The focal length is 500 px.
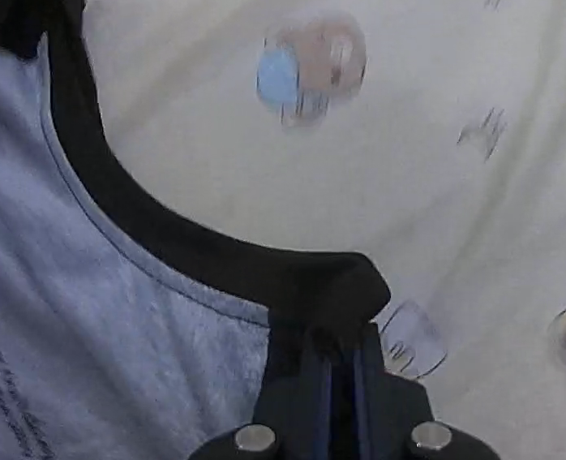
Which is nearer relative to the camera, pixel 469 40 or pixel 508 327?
pixel 508 327

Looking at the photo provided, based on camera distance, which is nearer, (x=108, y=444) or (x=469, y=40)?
(x=108, y=444)

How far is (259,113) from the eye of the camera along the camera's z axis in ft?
0.641

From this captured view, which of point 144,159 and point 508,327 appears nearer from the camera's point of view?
point 508,327

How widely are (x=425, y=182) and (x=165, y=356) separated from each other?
0.355 feet

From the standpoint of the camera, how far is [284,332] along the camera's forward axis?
14.6 centimetres

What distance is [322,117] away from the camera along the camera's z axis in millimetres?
191

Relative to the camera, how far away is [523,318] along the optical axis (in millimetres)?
150

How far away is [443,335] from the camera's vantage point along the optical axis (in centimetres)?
15.3

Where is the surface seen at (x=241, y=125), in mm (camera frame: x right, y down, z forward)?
(-17, -41, 194)

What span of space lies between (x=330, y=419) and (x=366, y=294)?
0.057 metres

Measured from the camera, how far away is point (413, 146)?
0.181 metres

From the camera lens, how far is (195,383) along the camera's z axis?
0.150 m

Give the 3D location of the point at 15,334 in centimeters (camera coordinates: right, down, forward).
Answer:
(-10.3, 4.1, 16.9)

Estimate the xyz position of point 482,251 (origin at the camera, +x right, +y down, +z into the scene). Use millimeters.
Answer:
(68, 8, 162)

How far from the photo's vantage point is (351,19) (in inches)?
8.27

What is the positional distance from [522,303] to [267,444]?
111 millimetres

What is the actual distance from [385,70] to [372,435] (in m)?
0.155

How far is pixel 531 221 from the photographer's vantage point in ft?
0.533

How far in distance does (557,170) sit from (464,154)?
3.8 cm

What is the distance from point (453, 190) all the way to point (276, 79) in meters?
0.086
